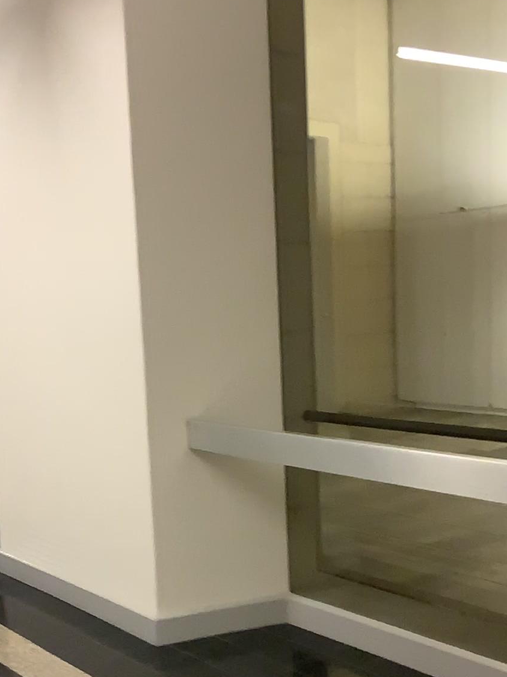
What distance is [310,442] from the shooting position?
3447 millimetres

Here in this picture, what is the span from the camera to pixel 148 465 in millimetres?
4026

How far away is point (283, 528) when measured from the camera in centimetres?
431

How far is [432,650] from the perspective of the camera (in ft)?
11.7

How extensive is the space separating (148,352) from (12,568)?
1.64m

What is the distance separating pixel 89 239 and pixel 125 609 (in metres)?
1.66

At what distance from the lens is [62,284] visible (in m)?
4.58

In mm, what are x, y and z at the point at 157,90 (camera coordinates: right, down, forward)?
(-394, -1006, 3980)

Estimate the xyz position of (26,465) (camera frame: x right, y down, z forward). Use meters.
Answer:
(-1.16, 0.65, 4.83)

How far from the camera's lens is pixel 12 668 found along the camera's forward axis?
3743mm

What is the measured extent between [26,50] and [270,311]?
1.74 metres

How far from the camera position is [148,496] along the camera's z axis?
13.2 feet

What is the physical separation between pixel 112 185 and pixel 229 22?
83 centimetres

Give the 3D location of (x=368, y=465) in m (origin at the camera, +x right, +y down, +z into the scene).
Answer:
(0.39, 0.43, 3.25)

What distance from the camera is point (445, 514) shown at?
4.37 metres

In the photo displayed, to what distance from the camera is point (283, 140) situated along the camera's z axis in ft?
13.7
